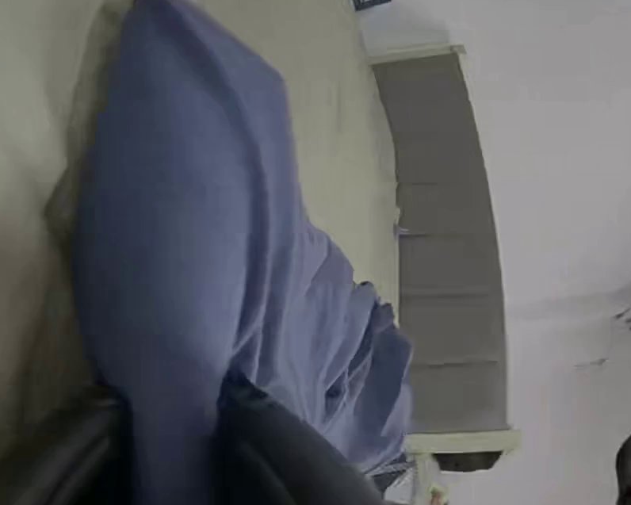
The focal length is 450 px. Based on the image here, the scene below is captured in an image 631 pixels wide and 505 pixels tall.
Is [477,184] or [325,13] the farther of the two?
[477,184]

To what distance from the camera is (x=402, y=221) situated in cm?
118.6

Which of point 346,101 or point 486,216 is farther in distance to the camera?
point 486,216

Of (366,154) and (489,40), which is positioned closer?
(366,154)

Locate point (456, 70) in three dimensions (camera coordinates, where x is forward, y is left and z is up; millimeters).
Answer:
(1362, -487, 561)

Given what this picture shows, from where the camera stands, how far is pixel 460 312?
3.580 feet

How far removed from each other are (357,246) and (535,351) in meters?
5.174

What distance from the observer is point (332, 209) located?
0.438m

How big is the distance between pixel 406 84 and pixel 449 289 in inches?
25.89

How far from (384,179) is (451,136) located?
1.284 ft

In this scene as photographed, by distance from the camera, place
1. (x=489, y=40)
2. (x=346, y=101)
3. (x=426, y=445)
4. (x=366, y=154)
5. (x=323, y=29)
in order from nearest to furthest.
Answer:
(x=323, y=29) → (x=346, y=101) → (x=366, y=154) → (x=426, y=445) → (x=489, y=40)

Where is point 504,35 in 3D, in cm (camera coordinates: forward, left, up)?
(139.3, -70.4, 70.6)

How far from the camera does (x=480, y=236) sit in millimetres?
1155

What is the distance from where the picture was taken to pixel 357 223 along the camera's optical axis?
64.0 centimetres

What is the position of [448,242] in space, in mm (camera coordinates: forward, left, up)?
(1155, -345, 19)

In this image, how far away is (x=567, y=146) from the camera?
200.9 centimetres

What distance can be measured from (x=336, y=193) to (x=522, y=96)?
62.38 inches

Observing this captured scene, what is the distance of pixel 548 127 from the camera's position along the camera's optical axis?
73.97 inches

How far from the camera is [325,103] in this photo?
1.418 feet

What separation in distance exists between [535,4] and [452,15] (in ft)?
0.986

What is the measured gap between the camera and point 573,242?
320.2 cm

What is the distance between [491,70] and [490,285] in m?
0.900

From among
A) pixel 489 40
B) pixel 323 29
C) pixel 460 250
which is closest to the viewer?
pixel 323 29
